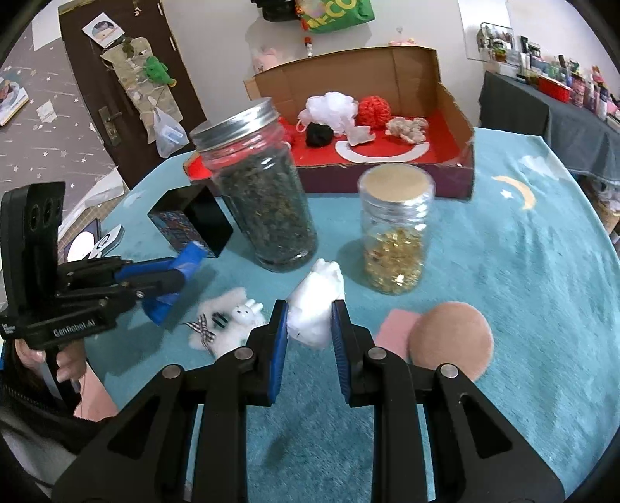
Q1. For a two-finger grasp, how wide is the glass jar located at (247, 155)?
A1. I'd estimate 2.1 inches.

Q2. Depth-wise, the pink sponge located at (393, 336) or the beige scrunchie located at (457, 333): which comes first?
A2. The beige scrunchie, by the look of it.

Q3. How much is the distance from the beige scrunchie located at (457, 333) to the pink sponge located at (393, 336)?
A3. 1.6 inches or so.

